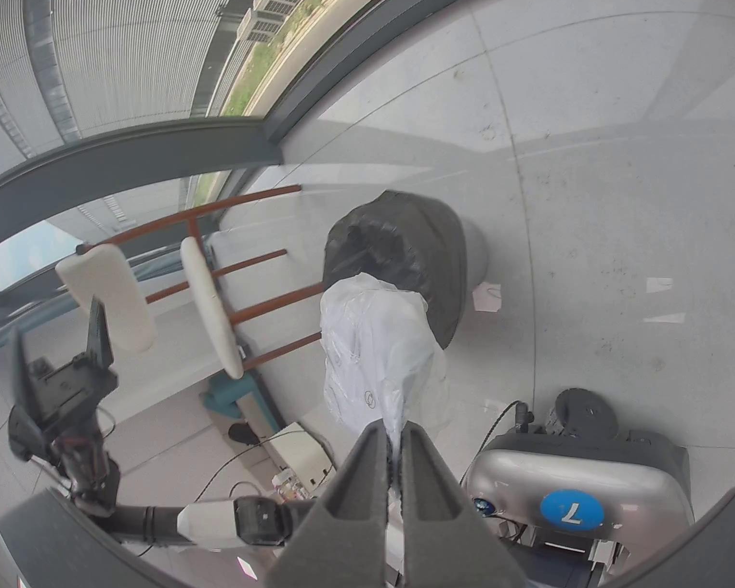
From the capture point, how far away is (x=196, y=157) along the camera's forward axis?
67.7 centimetres

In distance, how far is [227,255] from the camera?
2051mm

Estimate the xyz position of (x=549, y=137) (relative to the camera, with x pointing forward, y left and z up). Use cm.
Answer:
(29.9, -28.6, 25.6)

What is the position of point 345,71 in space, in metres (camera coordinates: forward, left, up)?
(0.512, 0.071, 0.564)

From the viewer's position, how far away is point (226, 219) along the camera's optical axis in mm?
1720

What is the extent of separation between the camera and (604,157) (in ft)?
0.81

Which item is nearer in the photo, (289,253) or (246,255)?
(289,253)

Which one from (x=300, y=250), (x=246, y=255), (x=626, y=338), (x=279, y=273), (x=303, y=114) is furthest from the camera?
(x=246, y=255)

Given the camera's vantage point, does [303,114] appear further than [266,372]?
No

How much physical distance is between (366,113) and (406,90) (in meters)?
0.13

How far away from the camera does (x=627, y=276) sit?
0.904 ft

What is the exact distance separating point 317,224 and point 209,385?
277.7cm

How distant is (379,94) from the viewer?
19.51 inches

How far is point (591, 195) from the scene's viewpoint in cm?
28.4

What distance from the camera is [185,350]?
8.616 feet

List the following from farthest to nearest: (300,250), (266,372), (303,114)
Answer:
(266,372) > (300,250) > (303,114)

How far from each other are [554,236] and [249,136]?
38.71 inches

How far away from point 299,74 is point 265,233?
80.1 cm

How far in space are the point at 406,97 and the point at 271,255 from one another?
843mm

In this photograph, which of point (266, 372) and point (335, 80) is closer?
point (335, 80)

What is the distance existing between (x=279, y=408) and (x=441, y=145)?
3.35m

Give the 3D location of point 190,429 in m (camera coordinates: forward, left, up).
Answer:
(2.666, 2.338, -1.721)

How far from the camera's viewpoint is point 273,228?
1.14 metres
